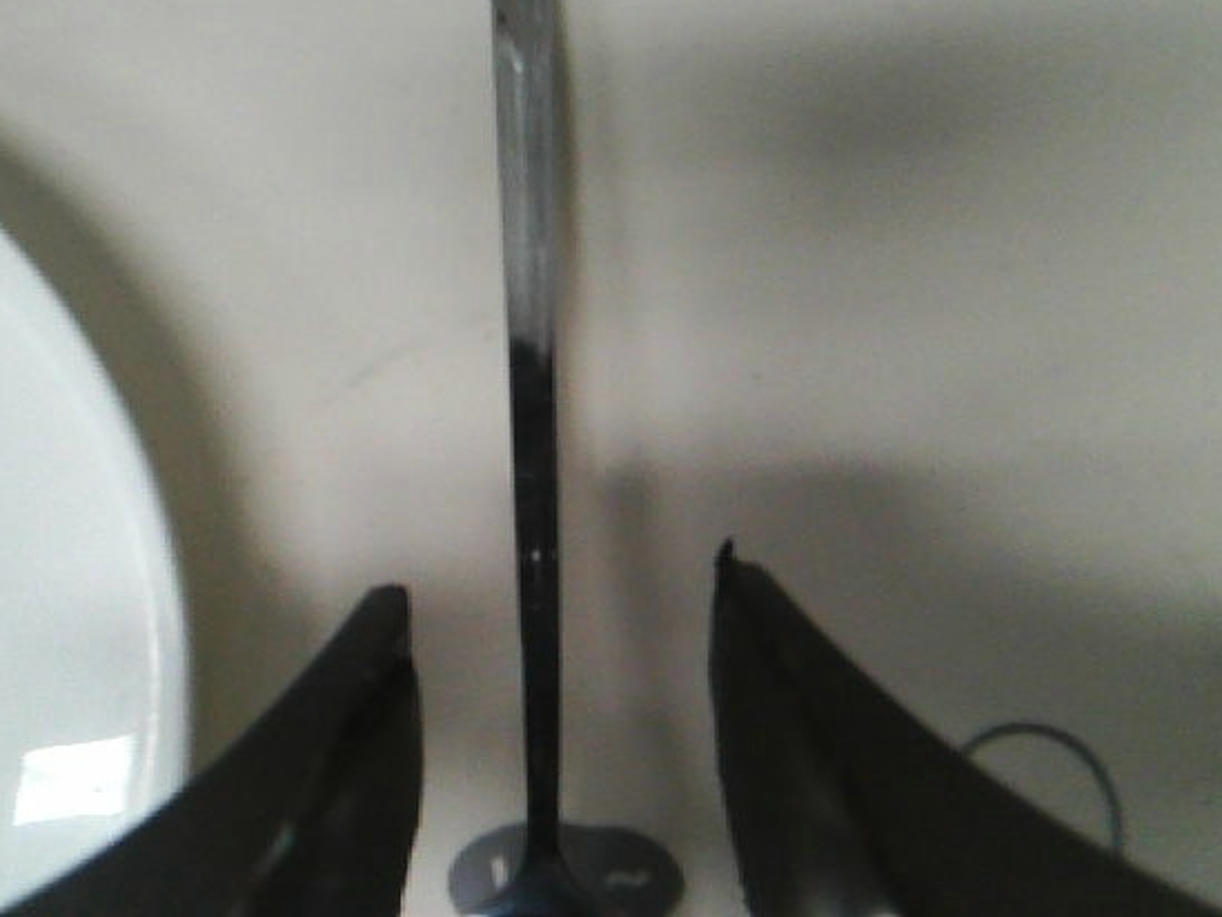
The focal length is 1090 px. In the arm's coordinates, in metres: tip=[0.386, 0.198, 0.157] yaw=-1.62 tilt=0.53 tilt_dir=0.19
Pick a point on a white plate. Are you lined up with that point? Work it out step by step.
White plate: pixel (14, 651)
Where the gripper would land: (607, 626)
Error right in the image ≈ -0.086 m
Error up in the image ≈ -0.002 m
Image right, in the arm's axes = (cos(yaw), sin(yaw)) = (cos(-1.62), sin(-1.62)) = (-0.049, -0.999)
Image up, in the arm's axes = (-sin(yaw), cos(yaw)) = (0.999, -0.049)
Move = error right · image right + error up · image up = -0.086 · (-0.049, -0.999) + (-0.002) · (0.999, -0.049) = (0.002, 0.086) m
Goal = tip + move = (0.386, 0.198) + (0.002, 0.086) = (0.388, 0.284) m
Length of the move = √(0.002² + 0.086²) = 0.086 m
Lined up (within 0.02 m)? 0.086 ≥ 0.02, so no
